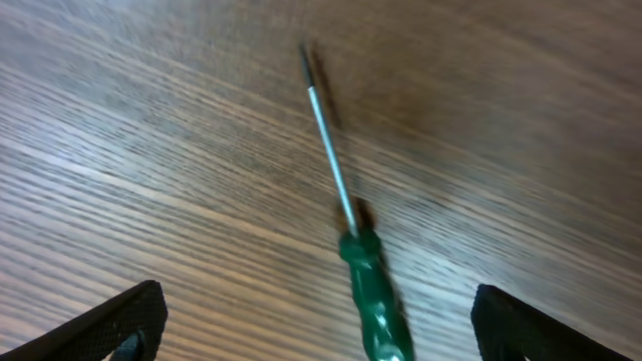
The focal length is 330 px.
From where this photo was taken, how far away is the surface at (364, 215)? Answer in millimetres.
~119 mm
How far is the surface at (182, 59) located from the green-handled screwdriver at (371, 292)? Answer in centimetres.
~10.4 cm
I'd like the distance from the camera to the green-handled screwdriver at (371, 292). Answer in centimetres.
~12.1 cm
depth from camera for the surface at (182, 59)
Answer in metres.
~0.105 m
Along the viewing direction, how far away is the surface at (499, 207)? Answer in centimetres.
~11.3 cm
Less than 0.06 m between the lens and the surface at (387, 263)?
No
